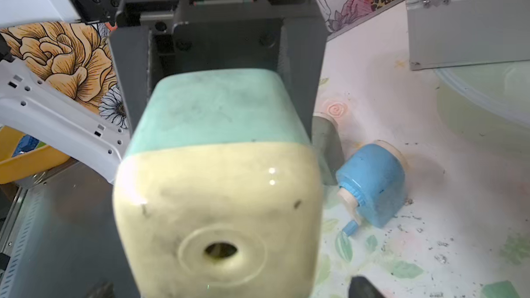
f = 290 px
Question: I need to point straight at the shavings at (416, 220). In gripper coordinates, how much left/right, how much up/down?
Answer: Right by 22.3cm and down by 16.8cm

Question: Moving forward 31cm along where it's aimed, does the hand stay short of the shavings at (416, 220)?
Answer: No

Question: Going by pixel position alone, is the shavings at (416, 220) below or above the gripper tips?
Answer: Above

